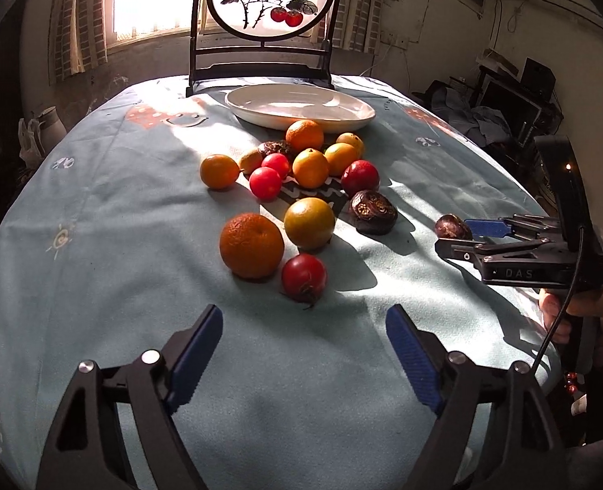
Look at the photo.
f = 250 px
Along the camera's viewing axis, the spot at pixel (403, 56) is 41.1in out.
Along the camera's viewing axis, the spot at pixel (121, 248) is 6.7in out.
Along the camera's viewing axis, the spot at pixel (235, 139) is 12.0in out.
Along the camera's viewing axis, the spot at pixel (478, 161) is 15.3in out.
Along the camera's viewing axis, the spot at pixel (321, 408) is 4.5in out.
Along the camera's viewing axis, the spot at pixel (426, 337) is 3.2in out.
